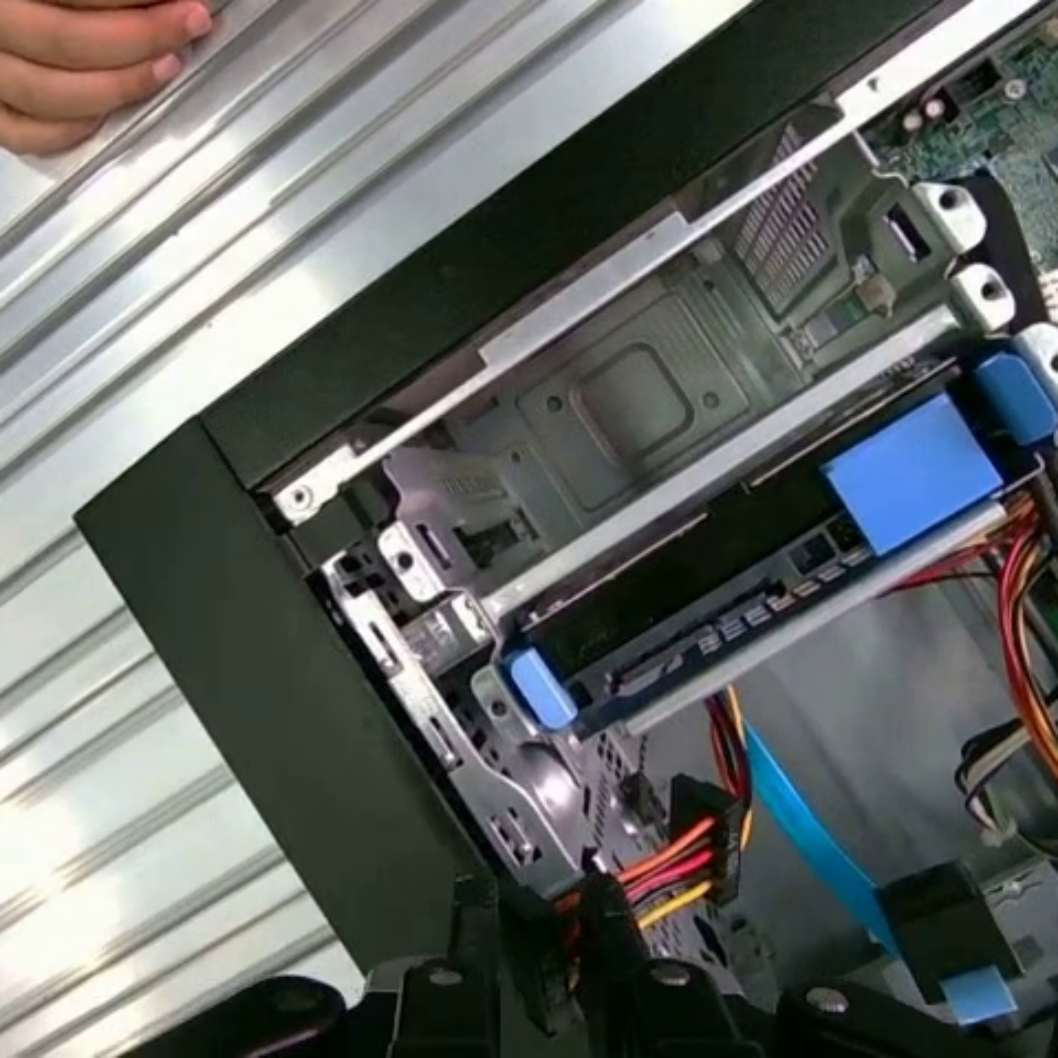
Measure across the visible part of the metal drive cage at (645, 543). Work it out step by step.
True size ≈ 13.6 cm
Edges: (401, 702), (1011, 306)
Size in the image = √((1011 − 401)² + (702 − 306)²) = 727 px
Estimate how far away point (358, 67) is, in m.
0.333
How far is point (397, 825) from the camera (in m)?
0.171
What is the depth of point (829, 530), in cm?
17.1
